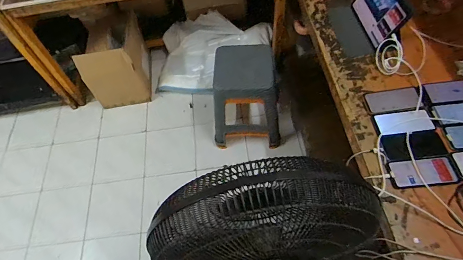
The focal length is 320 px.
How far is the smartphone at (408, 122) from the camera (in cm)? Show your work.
Opposite edges: (376, 125), (430, 119)
True span across the line of sight ~ 16.0 cm
Apparent span = sqrt((430 - 376)**2 + (125 - 119)**2) = 54 px
Depth = focal length * true span / apparent span = 320 * 16.0 / 54 = 94.8 cm
